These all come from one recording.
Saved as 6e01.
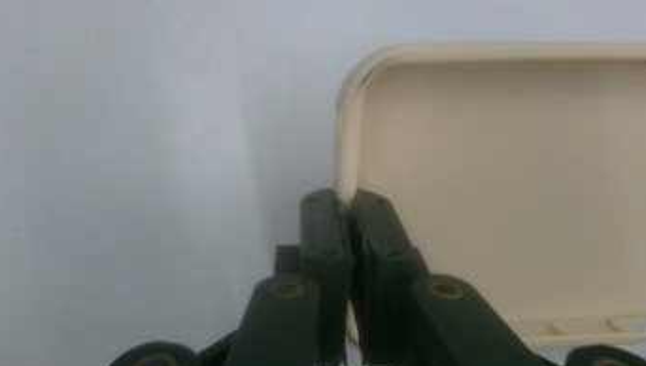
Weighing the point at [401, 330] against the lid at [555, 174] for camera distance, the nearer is the point at [401, 330].
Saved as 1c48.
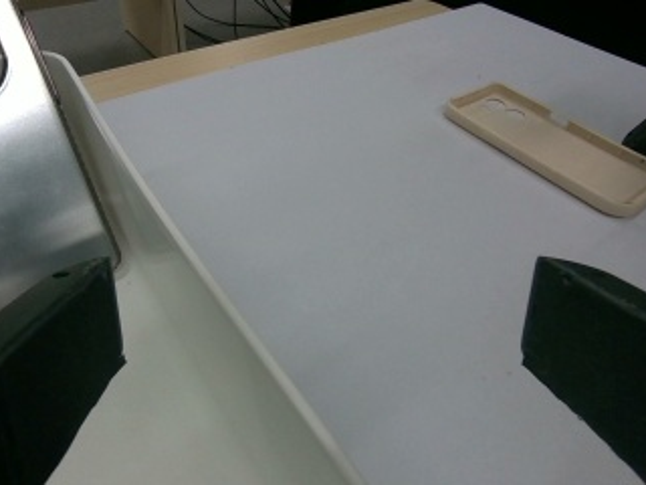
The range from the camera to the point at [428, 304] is 25 centimeters.
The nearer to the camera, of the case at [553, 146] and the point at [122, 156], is the point at [122, 156].
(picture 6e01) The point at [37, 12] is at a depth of 15 centimeters.
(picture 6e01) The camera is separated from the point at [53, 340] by 13 centimeters.
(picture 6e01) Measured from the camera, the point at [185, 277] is 15 centimeters away.
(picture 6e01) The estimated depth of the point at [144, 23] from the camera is 16 centimeters.
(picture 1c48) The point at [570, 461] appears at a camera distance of 20 centimeters.
